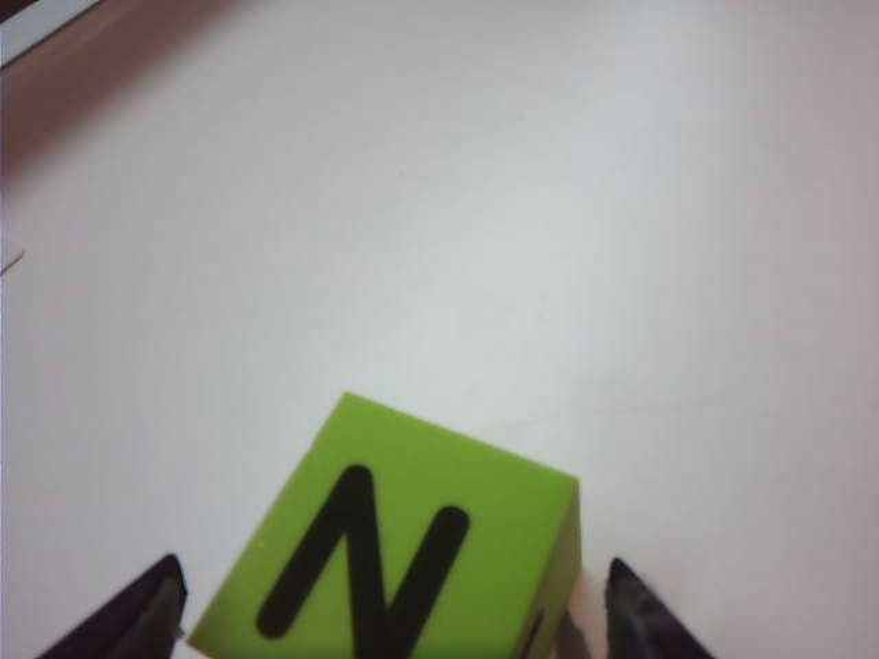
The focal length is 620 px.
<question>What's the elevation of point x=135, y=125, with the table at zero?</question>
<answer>0.0 centimetres</answer>
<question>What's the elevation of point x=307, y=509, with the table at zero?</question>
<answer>5.0 centimetres</answer>
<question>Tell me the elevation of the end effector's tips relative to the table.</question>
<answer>5.5 centimetres</answer>
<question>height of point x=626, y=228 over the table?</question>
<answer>0.0 centimetres</answer>
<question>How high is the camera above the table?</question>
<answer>15.1 centimetres</answer>
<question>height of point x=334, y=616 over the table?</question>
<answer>5.0 centimetres</answer>
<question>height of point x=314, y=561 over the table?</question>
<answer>5.0 centimetres</answer>
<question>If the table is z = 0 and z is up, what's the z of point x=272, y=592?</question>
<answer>5.0 centimetres</answer>
